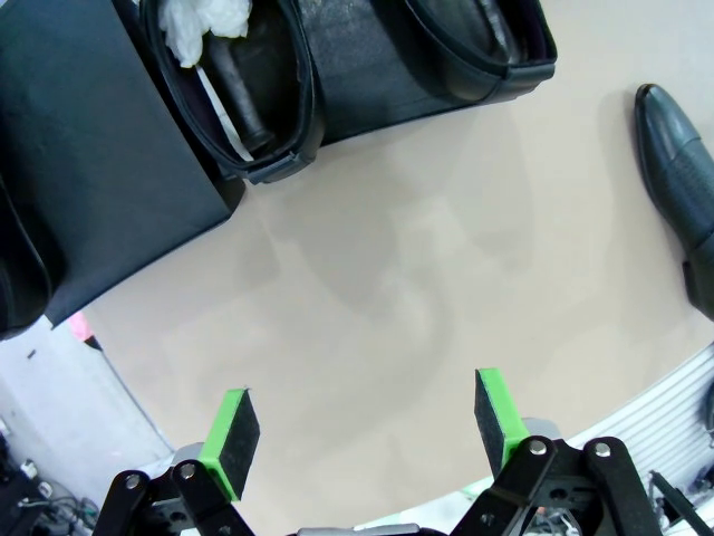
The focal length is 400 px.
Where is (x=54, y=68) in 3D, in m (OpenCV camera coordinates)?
(-0.216, -0.146, 0.199)

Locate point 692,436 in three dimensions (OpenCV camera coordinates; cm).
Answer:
(70.6, 34.1, 59.8)

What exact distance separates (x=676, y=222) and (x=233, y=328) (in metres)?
0.44

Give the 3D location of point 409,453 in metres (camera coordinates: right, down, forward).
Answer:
(0.054, 0.192, 0.404)

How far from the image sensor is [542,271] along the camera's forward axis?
1.151ft

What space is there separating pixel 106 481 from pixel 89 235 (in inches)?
80.65

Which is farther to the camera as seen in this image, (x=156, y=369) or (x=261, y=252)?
(x=156, y=369)

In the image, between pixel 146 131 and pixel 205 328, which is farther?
pixel 205 328

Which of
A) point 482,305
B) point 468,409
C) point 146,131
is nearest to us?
point 146,131

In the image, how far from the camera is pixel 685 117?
275 mm

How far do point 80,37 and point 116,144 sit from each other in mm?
85

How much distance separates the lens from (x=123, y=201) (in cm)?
25.6

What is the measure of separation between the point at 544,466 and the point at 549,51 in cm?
17.7

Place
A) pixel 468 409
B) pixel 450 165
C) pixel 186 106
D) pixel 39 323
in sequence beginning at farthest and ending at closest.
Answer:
pixel 39 323 → pixel 468 409 → pixel 450 165 → pixel 186 106

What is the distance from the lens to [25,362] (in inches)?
55.28

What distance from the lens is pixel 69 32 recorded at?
0.618 ft

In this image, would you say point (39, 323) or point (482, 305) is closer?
point (482, 305)

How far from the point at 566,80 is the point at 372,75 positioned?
0.631 feet

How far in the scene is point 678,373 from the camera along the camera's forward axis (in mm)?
550

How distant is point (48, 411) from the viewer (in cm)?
148.2

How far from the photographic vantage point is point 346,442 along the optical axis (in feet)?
1.31

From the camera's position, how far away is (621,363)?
0.38 meters
